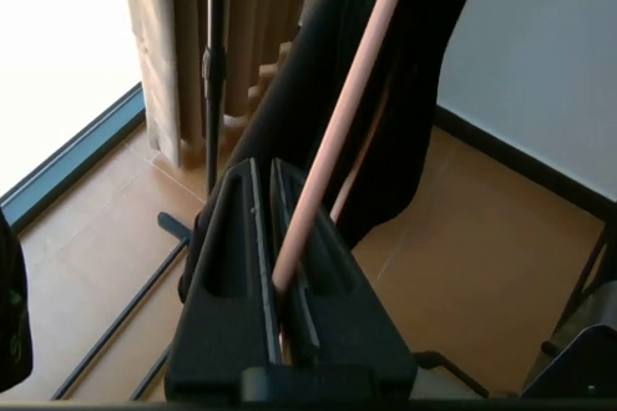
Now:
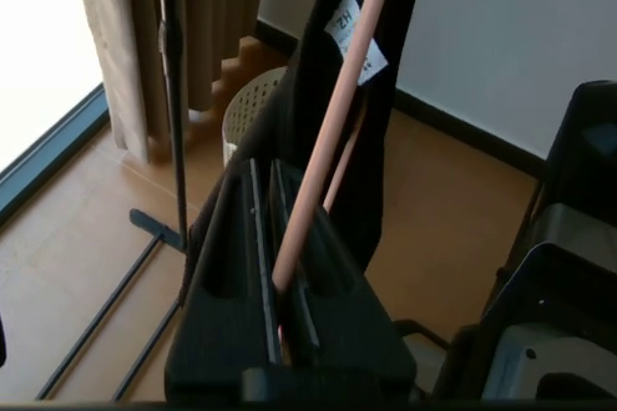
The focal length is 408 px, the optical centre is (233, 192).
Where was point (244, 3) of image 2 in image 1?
[287, 9]
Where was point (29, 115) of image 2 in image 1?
[67, 110]
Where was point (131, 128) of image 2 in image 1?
[165, 131]
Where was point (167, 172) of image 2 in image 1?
[198, 176]
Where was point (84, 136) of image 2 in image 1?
[118, 134]
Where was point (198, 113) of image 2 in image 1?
[232, 119]
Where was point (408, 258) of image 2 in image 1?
[437, 283]
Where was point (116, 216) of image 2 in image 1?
[144, 217]
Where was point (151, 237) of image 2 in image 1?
[177, 242]
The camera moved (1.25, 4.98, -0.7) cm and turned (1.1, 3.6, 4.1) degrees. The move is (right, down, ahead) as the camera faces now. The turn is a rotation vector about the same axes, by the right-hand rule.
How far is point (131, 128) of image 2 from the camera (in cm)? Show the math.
Same point in image 1: (165, 131)
Lens distortion: small
With the camera's turn undone = (165, 131) rotated by (-1.1, -3.6, -4.1) degrees = (135, 144)
Shift in y = 144 - 128 = 16 px
Pixels from centre = 144 - 192 = -48 px
Depth = (focal length * move down - pixels from centre * move ahead) / shift = (408 * 4.98 - (-48) * (-0.7)) / 16 = (2031.84 - 33.6) / 16 = 1998.24 / 16 = 124.9 cm
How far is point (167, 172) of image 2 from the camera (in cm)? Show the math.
Same point in image 1: (198, 176)
Lens distortion: small
With the camera's turn undone = (198, 176) rotated by (-1.1, -3.6, -4.1) degrees = (171, 187)
Shift in y = 187 - 172 = 15 px
Pixels from centre = 187 - 192 = -5 px
Depth = (focal length * move down - pixels from centre * move ahead) / shift = (408 * 4.98 - (-5) * (-0.7)) / 15 = (2031.84 - 3.5) / 15 = 2028.34 / 15 = 135.2 cm
